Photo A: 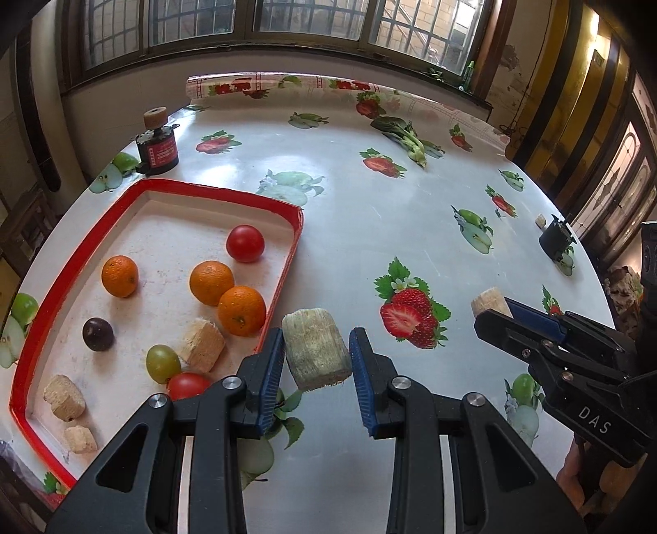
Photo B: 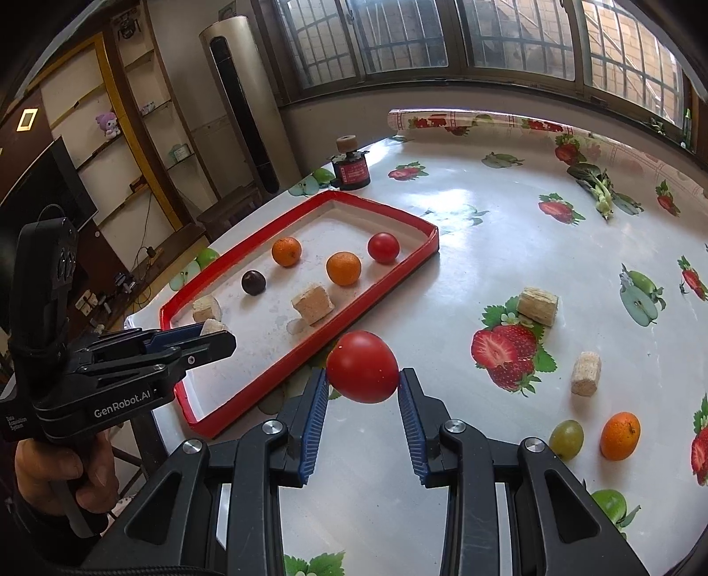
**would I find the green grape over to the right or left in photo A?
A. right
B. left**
B

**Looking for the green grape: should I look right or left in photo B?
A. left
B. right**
B

